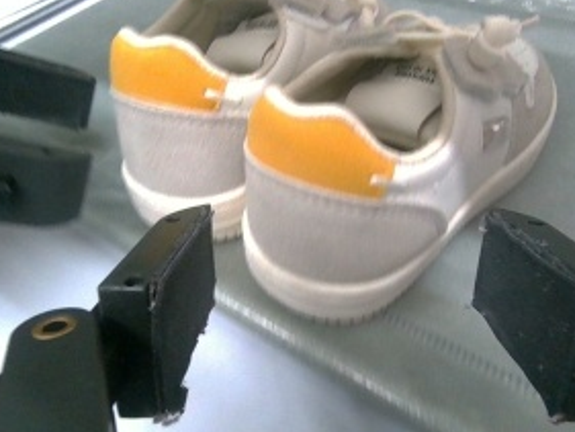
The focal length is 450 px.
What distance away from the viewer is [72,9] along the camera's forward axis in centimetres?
31.5

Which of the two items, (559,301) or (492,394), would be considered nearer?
(559,301)

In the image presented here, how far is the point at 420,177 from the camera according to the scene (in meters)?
0.111

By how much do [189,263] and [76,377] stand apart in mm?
29

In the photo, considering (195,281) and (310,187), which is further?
(310,187)

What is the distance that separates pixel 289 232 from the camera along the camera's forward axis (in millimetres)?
122

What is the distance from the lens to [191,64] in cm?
13.0

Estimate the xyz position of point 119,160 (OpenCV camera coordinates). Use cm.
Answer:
(-7.5, -2.5, 20.3)

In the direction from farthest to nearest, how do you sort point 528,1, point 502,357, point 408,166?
point 528,1 > point 502,357 > point 408,166

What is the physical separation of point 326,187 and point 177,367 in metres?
0.055

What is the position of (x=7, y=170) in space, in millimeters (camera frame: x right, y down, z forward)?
(-72, -12, 116)

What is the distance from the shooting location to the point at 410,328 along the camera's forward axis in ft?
0.456

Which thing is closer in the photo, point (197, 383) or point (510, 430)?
point (510, 430)

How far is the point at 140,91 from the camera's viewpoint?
13.6cm

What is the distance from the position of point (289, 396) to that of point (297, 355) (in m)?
0.013

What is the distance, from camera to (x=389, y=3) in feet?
0.909

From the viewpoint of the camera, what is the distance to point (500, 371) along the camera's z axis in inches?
5.02

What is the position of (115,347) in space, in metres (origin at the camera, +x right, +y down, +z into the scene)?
(-0.026, 0.020, 0.068)

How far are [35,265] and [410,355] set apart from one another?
0.141 meters

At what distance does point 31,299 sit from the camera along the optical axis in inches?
6.40

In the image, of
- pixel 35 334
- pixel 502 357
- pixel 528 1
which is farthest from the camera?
pixel 528 1

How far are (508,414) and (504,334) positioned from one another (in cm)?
4.8

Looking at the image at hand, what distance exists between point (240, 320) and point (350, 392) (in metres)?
0.043
